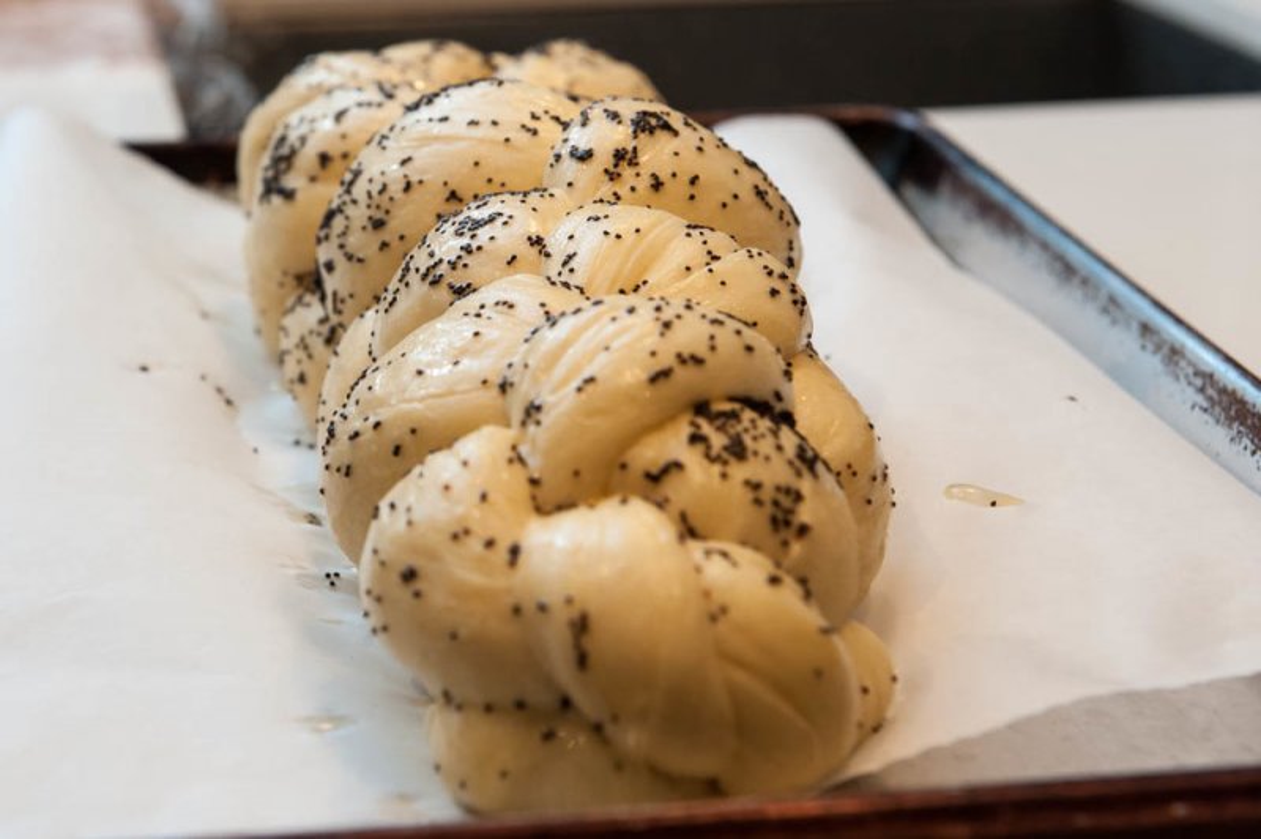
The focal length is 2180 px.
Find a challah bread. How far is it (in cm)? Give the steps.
Location: (582, 434)
Edge pixels: (386, 87), (746, 787)
Apparent span = √((746 − 386)² + (787 − 87)²) = 787 px
True span ≈ 21.0 cm
Distance = focal length × true span ÷ apparent span = 2180 × 21.0 ÷ 787 = 58.2 cm
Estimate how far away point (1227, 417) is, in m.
0.729
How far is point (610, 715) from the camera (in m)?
0.550
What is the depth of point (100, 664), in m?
0.632
